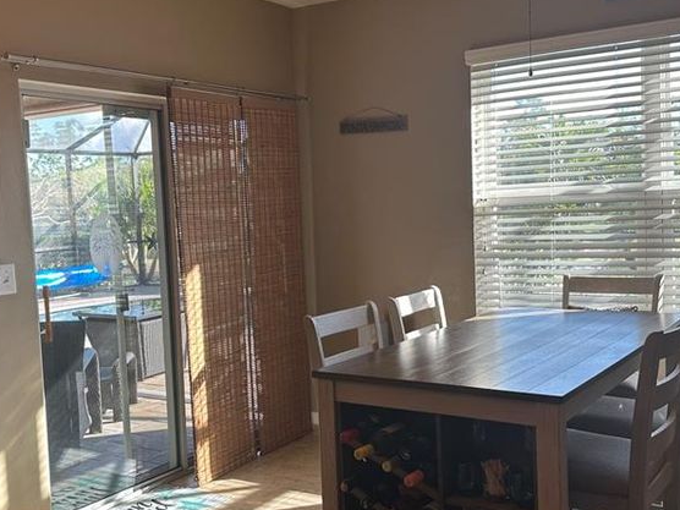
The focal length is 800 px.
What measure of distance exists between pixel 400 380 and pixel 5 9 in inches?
85.7

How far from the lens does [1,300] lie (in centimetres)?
306

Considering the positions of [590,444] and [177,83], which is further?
[177,83]

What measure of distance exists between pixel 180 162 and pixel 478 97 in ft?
5.05

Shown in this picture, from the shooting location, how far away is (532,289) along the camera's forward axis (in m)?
4.03

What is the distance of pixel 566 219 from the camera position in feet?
12.9

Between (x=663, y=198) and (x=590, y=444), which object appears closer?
(x=590, y=444)

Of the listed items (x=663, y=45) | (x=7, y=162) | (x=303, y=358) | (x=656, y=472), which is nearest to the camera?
(x=656, y=472)

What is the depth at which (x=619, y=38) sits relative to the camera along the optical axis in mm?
3700

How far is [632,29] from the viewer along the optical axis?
12.0ft

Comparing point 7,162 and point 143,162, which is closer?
point 7,162

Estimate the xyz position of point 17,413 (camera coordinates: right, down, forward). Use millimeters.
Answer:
(-1281, 632, 3121)

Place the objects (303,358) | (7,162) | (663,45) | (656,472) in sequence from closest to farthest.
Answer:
(656,472) → (7,162) → (663,45) → (303,358)

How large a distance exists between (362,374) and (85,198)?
6.09 feet

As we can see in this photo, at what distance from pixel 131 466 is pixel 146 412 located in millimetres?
260

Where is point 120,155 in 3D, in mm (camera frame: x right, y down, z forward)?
(-1012, -455, 3661)

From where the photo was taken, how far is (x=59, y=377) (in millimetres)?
3430

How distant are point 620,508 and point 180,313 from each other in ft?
7.60

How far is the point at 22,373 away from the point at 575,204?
2619mm

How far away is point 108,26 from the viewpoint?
349 cm

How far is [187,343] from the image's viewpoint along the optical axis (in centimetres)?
382

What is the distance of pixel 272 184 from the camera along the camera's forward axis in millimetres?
4396

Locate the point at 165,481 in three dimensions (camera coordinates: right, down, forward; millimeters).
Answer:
(-857, 1112, 3873)
